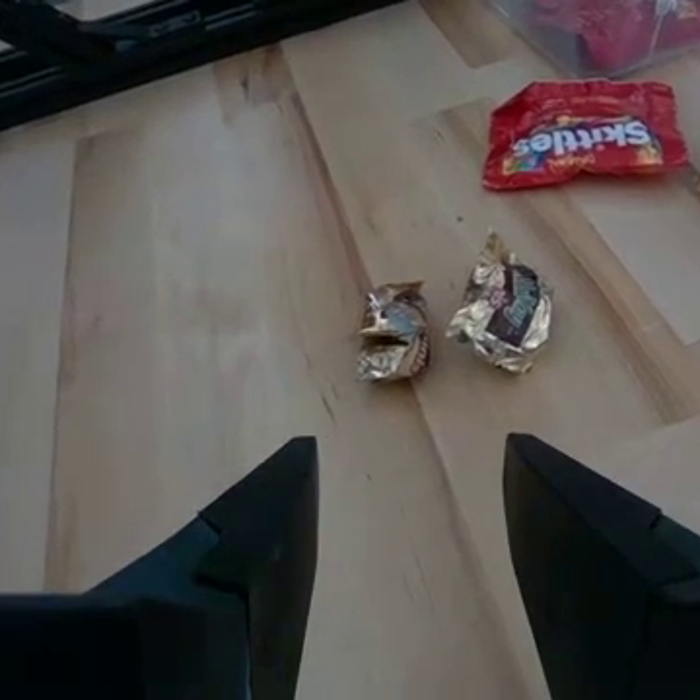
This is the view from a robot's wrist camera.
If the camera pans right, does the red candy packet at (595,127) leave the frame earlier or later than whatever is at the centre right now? later
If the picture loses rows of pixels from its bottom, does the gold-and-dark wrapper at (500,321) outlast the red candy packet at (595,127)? no
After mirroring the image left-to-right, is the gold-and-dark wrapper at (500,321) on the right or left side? left
